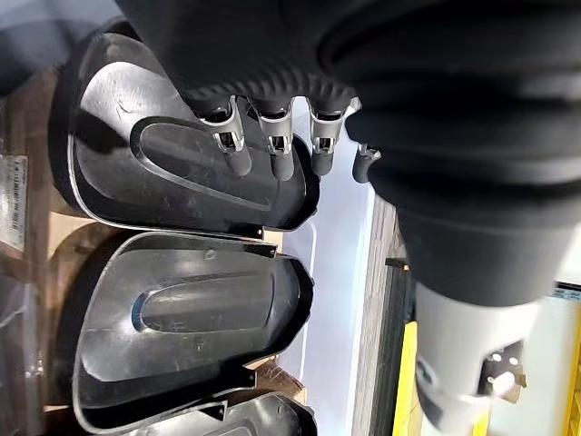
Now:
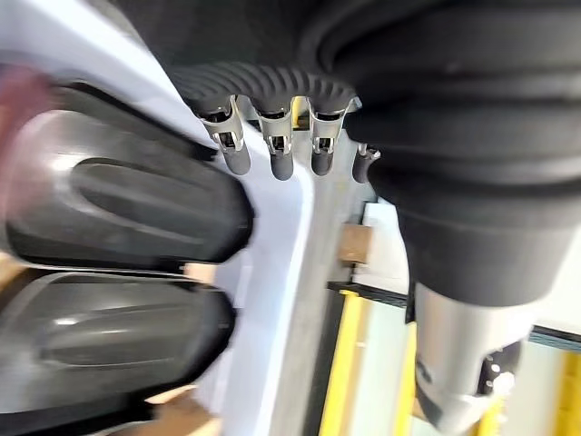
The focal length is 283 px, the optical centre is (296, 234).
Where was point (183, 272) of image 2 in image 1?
[258, 236]
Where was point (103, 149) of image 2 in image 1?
[161, 106]
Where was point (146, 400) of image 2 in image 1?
[243, 366]
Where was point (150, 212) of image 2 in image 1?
[217, 173]
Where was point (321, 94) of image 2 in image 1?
on the gripper
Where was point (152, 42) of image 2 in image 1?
on the gripper
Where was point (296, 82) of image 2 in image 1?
on the gripper
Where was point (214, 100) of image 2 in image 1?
on the gripper
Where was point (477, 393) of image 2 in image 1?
on the gripper
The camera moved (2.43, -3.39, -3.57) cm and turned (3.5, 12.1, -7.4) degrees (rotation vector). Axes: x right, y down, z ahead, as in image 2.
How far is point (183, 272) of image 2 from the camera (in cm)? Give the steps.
In image 1: (258, 236)
Lens distortion: small
With the camera's turn undone = (258, 236) rotated by (-3.5, -12.1, 7.4) degrees = (193, 245)
Parallax in y = 245 - 272 = -27 px
Pixels from centre = 245 - 234 = 11 px
Depth = (focal length * move down - pixels from centre * move ahead) / parallax = (283 * (-3.39) - 11 * (-3.57)) / (-27) = (-959.37 - (-39.27)) / (-27) = -920.1 / (-27) = 34.1 cm
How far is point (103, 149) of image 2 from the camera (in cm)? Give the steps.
In image 1: (161, 106)
Lens distortion: small
With the camera's turn undone = (161, 106) rotated by (-3.5, -12.1, 7.4) degrees = (103, 90)
Parallax in y = 90 - 149 = -59 px
Pixels from centre = 90 - 234 = -144 px
Depth = (focal length * move down - pixels from centre * move ahead) / parallax = (283 * (-3.39) - (-144) * (-3.57)) / (-59) = (-959.37 - 514.08) / (-59) = -1473.45 / (-59) = 25.0 cm
